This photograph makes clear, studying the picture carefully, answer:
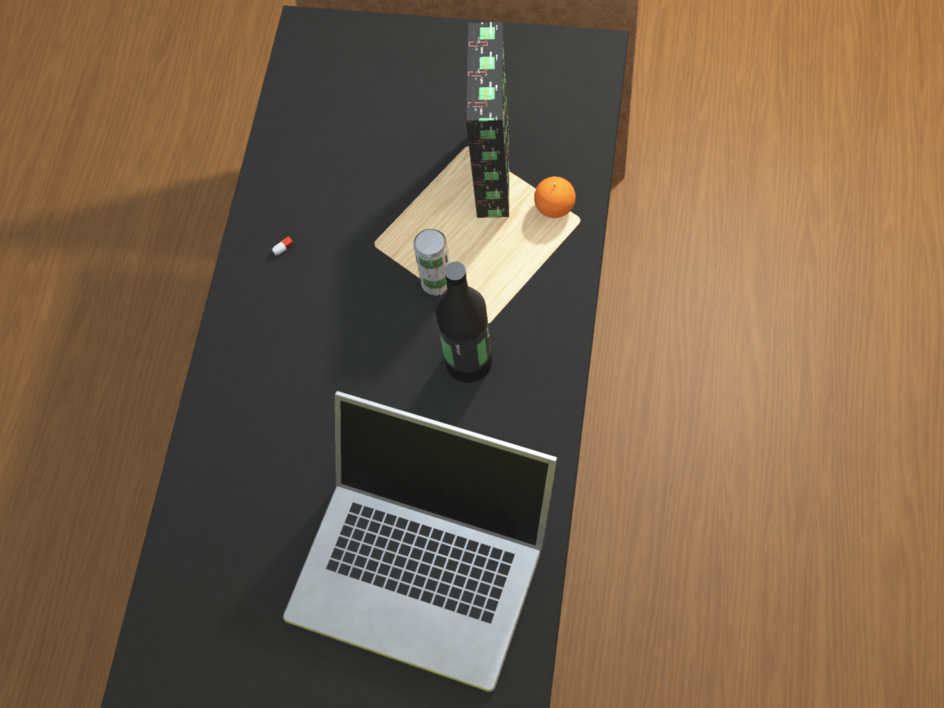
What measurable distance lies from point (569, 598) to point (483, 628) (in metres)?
0.68

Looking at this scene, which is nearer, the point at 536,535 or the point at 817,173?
the point at 536,535

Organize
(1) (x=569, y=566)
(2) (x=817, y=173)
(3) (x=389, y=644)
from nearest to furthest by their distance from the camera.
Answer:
(3) (x=389, y=644) → (1) (x=569, y=566) → (2) (x=817, y=173)

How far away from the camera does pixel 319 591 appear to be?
6.384 ft

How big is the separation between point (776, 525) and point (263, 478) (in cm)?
109.1

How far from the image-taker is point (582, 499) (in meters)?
2.64

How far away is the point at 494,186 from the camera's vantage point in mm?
2130

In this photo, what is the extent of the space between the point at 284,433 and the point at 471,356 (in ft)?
1.08

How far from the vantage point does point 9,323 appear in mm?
2899

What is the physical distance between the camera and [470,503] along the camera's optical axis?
1932 mm

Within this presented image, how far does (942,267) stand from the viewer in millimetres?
2813

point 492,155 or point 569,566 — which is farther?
point 569,566

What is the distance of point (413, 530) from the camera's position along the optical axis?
77.81 inches

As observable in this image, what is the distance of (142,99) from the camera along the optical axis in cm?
314.3

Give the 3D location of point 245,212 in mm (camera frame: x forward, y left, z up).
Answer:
(2256, 393, 246)

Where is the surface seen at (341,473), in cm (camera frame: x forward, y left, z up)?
(199.1, 19.9, -18.3)

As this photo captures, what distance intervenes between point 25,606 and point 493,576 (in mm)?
1164
